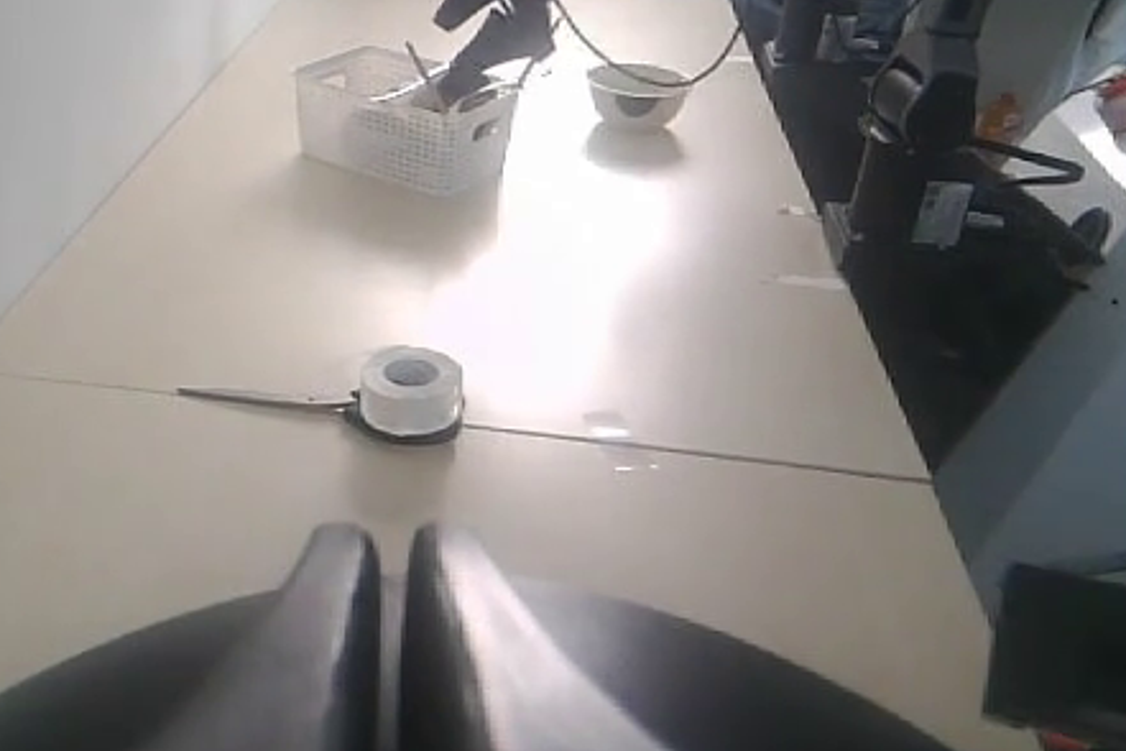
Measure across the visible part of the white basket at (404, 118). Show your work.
True span: about 19.1 cm
Edges: (295, 86), (505, 150)
Apparent span = sqrt((505 - 295)^2 + (150 - 86)^2) = 220 px
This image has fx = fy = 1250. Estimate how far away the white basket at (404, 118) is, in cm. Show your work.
Distance from the camera = focal length * true span / apparent span = 1250 * 19.1 / 220 = 108.5 cm
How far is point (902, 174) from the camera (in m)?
0.981
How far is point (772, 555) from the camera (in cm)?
64.6
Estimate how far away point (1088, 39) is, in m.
2.333
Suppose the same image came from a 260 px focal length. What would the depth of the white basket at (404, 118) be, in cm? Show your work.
Distance from the camera = focal length * true span / apparent span = 260 * 19.1 / 220 = 22.6 cm
